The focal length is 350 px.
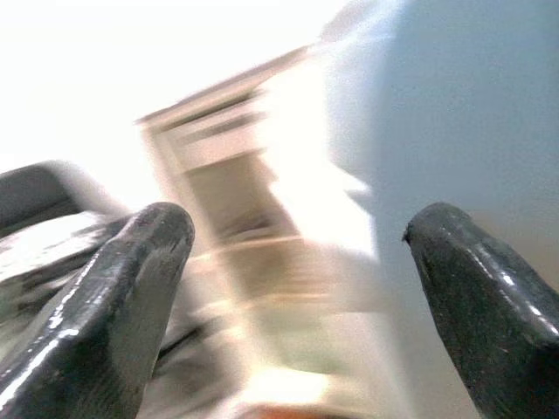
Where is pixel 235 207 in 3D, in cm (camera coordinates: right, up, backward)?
(-10.8, -0.4, -87.8)

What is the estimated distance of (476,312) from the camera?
70 millimetres

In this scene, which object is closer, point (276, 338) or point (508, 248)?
point (508, 248)

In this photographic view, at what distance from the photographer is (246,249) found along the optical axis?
886 millimetres

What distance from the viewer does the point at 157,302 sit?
0.074m

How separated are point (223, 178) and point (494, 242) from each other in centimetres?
81.3

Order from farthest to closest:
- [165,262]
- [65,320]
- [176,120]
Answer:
[176,120] > [165,262] > [65,320]

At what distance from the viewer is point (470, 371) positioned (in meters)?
0.073

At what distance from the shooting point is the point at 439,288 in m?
0.084

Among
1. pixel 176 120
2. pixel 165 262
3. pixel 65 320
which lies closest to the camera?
pixel 65 320

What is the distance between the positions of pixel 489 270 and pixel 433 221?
22mm

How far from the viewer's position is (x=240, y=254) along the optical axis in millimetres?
873

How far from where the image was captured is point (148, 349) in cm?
7.1

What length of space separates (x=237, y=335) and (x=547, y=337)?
855mm

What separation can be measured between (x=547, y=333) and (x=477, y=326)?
0.015 meters

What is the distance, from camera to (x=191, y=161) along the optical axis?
80.7 centimetres

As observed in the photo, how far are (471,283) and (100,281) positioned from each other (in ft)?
0.236

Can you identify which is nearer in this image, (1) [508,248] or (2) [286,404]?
(1) [508,248]

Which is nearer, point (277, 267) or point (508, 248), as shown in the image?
point (508, 248)

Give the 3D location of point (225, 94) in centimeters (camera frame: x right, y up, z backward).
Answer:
(-10.6, 22.4, -70.0)

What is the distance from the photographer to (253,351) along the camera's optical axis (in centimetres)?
86.7

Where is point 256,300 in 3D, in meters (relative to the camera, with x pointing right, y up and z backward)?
(-0.056, -0.243, -0.891)

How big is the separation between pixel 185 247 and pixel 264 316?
85.2 cm
